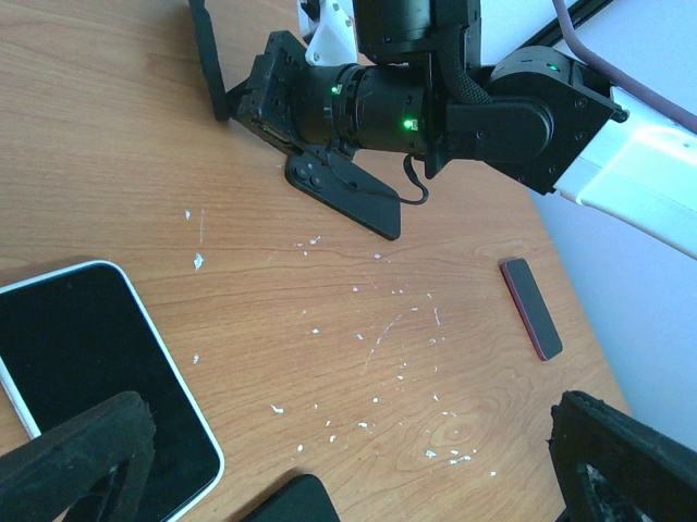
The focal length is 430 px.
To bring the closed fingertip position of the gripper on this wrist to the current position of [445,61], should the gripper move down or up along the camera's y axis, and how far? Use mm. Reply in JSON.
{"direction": "up", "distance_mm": 147}

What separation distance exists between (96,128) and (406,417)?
33.8 cm

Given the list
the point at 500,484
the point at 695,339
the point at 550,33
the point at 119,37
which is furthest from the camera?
the point at 550,33

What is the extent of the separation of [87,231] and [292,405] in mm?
182

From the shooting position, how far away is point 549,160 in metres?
0.235

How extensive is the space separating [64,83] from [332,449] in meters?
0.327

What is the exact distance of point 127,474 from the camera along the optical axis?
0.085 metres

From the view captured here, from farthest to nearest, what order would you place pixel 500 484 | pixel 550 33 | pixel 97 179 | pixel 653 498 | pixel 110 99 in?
pixel 550 33 → pixel 500 484 → pixel 110 99 → pixel 97 179 → pixel 653 498

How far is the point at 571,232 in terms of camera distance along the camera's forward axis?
2.614ft

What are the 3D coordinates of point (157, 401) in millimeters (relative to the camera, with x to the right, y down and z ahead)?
(-108, 80, 244)

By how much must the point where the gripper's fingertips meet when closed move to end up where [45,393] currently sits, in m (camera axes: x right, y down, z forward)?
(-0.152, 0.031, 0.117)

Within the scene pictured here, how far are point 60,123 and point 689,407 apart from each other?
906 mm

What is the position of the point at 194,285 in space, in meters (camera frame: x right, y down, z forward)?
(-0.106, 0.016, 0.300)

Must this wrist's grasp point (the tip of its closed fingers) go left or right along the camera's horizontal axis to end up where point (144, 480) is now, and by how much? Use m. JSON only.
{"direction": "left", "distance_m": 0.045}

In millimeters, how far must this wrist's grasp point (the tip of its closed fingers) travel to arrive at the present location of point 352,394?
266

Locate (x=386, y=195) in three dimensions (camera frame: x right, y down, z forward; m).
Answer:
(0.046, -0.075, 0.478)

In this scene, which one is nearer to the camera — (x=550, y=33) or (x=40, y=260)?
(x=40, y=260)

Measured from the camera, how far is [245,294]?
0.323 m

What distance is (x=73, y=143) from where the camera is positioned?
0.931 feet

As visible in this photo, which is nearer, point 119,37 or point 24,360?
point 24,360

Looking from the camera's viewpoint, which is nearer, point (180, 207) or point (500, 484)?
point (180, 207)

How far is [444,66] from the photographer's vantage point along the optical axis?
0.237 metres

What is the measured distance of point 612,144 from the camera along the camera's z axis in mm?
220

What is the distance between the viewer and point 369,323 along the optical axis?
39.6 cm

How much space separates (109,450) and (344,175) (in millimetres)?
393

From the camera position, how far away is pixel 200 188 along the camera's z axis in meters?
0.336

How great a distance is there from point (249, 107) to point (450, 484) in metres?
0.358
